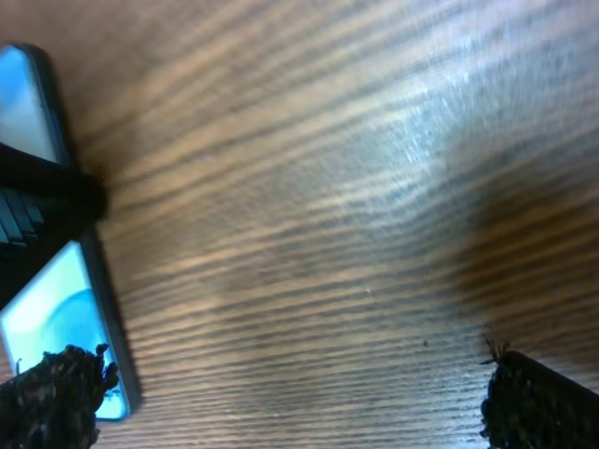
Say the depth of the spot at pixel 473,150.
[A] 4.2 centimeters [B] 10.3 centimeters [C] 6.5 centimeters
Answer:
[B]
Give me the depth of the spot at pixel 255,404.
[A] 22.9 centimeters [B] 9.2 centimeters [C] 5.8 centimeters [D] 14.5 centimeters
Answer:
[D]
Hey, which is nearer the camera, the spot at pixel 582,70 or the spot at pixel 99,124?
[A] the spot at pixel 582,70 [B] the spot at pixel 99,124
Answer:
[A]
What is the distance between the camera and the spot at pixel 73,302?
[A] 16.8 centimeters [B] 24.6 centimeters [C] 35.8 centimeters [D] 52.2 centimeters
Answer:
[A]
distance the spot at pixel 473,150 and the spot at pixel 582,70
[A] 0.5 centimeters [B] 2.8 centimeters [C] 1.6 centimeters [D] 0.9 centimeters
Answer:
[B]
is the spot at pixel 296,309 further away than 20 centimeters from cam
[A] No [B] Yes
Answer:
[A]
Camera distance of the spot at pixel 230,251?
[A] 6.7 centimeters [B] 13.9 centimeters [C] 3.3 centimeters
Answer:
[B]
